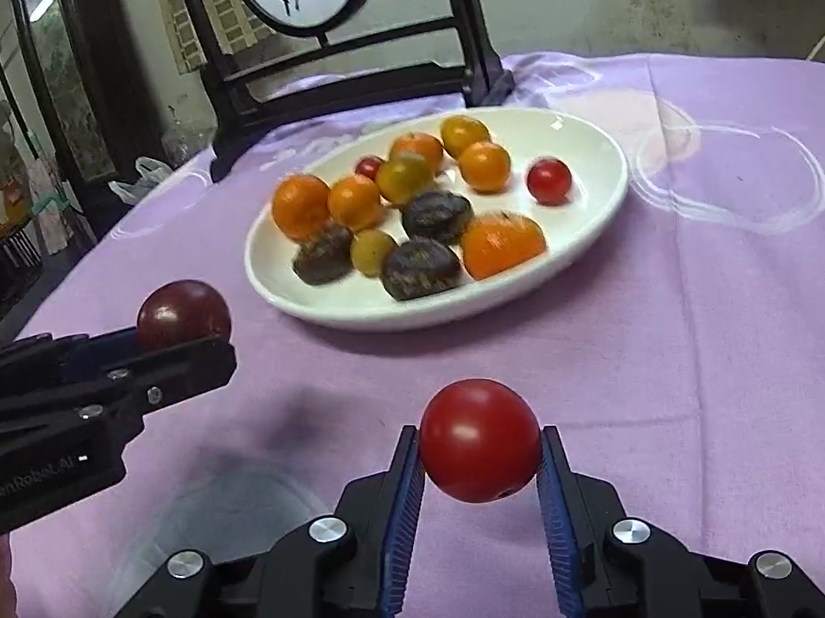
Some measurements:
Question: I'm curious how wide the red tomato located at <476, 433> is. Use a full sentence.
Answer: The red tomato located at <476, 433> has a width of 1.1 inches.

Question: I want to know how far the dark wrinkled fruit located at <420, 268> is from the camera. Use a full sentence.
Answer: Seen from the camera, the dark wrinkled fruit located at <420, 268> lies at a depth of 9.5 inches.

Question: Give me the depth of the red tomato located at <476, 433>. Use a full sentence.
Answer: The red tomato located at <476, 433> appears at a camera distance of 4.1 inches.

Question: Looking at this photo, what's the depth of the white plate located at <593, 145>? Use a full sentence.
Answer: The camera depth at the white plate located at <593, 145> is 12.3 inches.

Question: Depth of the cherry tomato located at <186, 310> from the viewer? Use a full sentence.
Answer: The distance between the lens and the cherry tomato located at <186, 310> is 5.8 inches.

